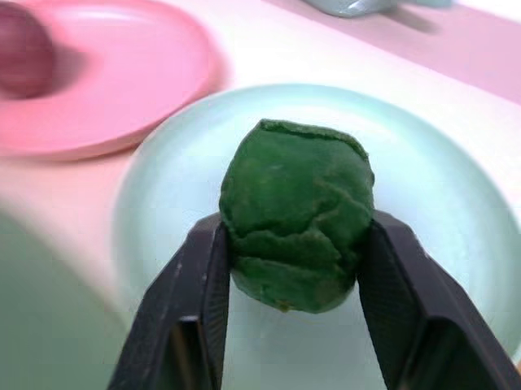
Side to side, the width of the dark green bumpy ball is about 37 mm.
